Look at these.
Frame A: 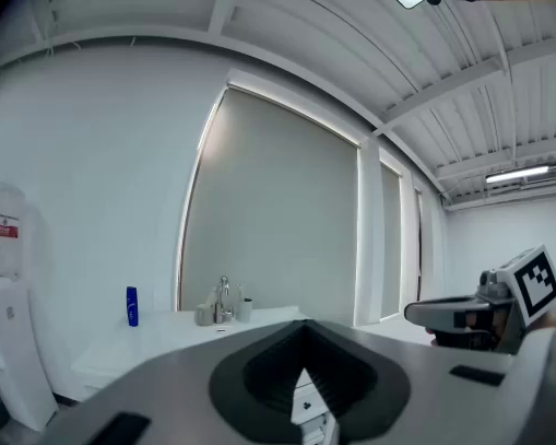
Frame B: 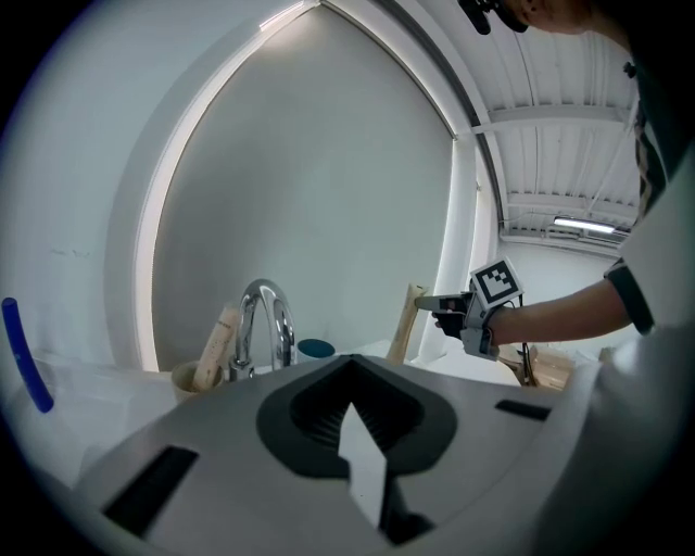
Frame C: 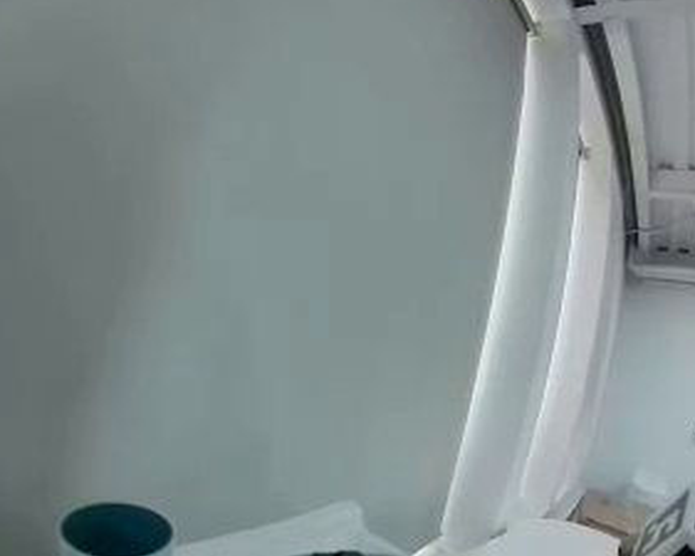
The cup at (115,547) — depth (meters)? 0.19
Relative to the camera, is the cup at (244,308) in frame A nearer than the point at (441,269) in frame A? Yep.
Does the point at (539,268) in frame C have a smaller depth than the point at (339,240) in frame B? Nope.
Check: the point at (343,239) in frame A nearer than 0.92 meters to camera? Nope.
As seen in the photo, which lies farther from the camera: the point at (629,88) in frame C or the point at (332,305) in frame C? point at (629,88) in frame C
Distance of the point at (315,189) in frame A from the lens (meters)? 1.37
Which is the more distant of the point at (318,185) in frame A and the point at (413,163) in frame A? point at (413,163) in frame A
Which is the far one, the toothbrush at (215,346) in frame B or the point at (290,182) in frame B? point at (290,182) in frame B
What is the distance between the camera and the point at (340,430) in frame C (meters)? 0.64
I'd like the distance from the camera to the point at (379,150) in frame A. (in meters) 1.69
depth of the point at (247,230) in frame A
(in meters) 1.08
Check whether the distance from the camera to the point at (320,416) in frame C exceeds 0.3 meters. Yep.
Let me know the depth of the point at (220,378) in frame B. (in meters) 0.19
